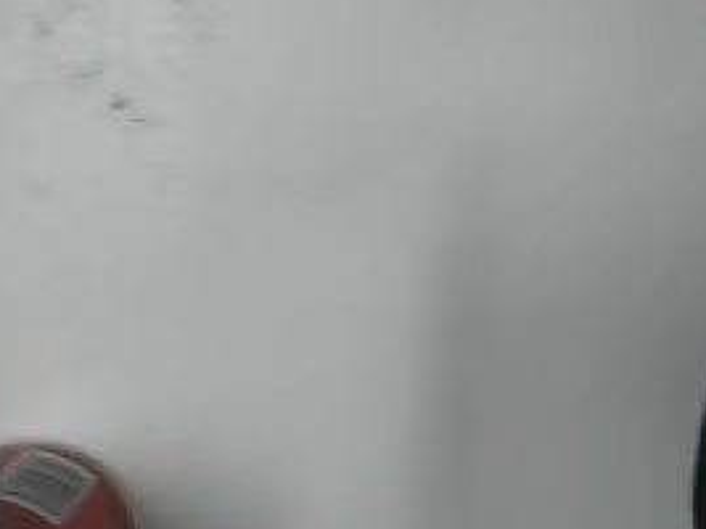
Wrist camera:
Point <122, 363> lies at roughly 12.8 inches from the camera.
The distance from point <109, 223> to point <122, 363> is 1.4 inches.
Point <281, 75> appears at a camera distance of 12.4 inches.
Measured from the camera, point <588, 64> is 12.3 inches away.
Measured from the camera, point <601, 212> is 12.5 inches away.
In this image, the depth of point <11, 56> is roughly 12.5 inches.
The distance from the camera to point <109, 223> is 12.6 inches.
